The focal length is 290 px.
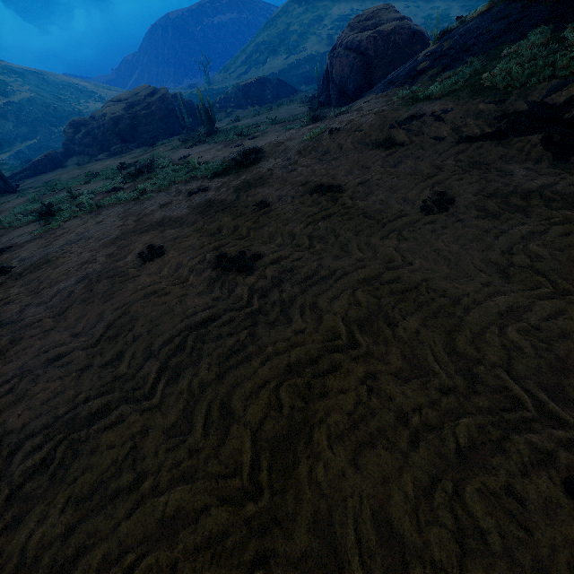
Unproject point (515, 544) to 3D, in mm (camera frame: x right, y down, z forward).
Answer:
(1158, 1308, 1456)

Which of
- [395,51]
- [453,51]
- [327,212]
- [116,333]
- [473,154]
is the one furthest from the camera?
[395,51]

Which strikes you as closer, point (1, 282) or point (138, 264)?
point (138, 264)

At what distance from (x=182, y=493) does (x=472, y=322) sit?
106 inches

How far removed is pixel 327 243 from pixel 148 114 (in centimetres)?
3263

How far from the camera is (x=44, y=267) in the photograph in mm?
6359

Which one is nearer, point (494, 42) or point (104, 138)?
point (494, 42)

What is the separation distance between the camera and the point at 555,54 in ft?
18.7

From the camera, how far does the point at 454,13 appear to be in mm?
54531

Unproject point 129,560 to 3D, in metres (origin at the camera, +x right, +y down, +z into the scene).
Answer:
(-0.96, 1.66, 1.75)

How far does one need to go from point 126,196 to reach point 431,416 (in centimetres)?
1126

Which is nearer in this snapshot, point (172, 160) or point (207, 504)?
point (207, 504)

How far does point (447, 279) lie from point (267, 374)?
7.12ft

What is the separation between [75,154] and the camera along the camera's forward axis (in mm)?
30188

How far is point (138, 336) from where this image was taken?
3.52 metres

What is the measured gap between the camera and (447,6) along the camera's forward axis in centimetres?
5769

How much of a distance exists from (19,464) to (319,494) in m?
2.59

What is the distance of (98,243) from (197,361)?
5578 mm

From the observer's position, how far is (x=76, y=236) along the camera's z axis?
784 cm

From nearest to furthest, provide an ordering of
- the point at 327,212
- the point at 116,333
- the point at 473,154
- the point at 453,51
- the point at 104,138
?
the point at 116,333 < the point at 327,212 < the point at 473,154 < the point at 453,51 < the point at 104,138

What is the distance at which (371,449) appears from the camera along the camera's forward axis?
1955mm

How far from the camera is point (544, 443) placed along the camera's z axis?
174cm

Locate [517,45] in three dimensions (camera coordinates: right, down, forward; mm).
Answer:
(5749, -6017, 7145)
